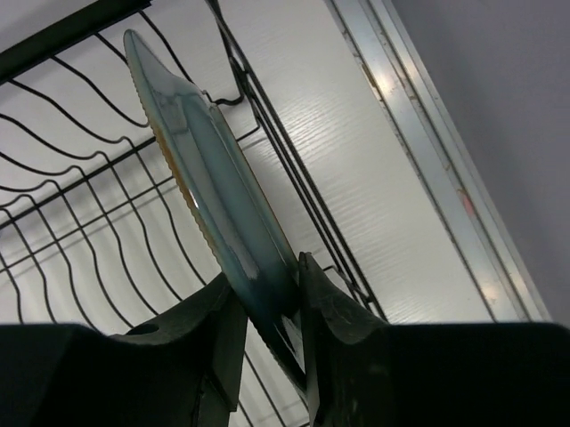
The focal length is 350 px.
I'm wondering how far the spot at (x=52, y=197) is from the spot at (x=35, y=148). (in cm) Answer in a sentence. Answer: The straight-line distance between the spot at (x=35, y=148) and the spot at (x=52, y=197) is 5.3 centimetres.
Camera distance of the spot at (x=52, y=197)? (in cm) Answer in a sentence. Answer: From where the picture was taken, the spot at (x=52, y=197) is about 33.7 centimetres away.
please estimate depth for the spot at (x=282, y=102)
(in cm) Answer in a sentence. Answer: The camera sees the spot at (x=282, y=102) at a depth of 32.0 centimetres.
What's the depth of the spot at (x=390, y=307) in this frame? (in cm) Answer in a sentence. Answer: The picture puts the spot at (x=390, y=307) at a depth of 31.7 centimetres.
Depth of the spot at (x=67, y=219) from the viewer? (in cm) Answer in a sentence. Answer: The scene depth at the spot at (x=67, y=219) is 33.9 centimetres.
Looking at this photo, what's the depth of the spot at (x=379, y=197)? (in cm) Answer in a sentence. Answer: From the look of it, the spot at (x=379, y=197) is 31.6 centimetres from the camera.
